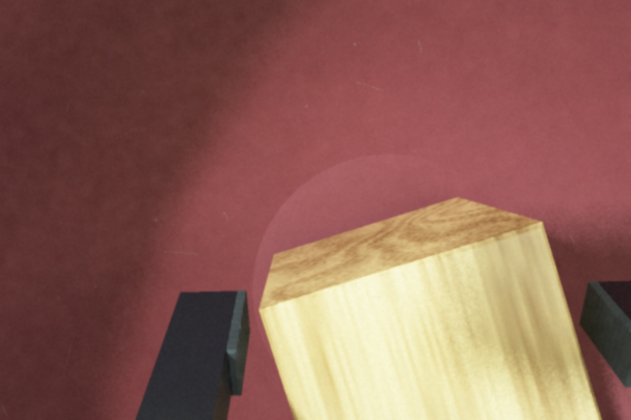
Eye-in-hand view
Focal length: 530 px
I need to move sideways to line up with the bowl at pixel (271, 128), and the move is 1.3 inches to the left.
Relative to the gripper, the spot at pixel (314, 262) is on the left.
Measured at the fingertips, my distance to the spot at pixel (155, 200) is 2.8 inches.
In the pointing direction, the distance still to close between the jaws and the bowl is 1.9 inches.
